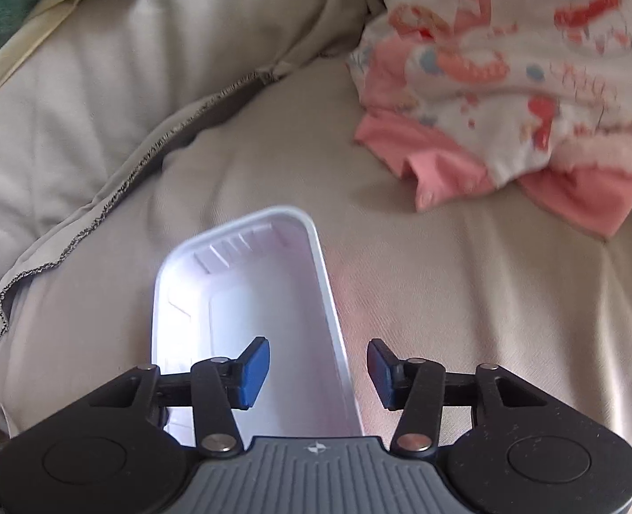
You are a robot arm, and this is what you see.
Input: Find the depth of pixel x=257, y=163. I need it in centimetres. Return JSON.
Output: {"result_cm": 29.2}
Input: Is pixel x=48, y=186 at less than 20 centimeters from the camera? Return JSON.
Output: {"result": false}
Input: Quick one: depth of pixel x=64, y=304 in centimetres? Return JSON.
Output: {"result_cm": 29.3}
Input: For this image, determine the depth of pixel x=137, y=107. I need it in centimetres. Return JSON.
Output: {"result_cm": 37.5}
